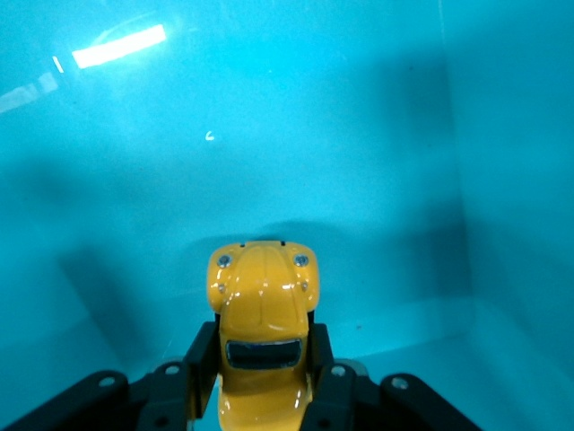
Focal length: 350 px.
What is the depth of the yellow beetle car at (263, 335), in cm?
13.4
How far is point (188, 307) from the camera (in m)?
0.207
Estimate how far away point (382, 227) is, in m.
0.186
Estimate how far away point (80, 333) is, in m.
0.190
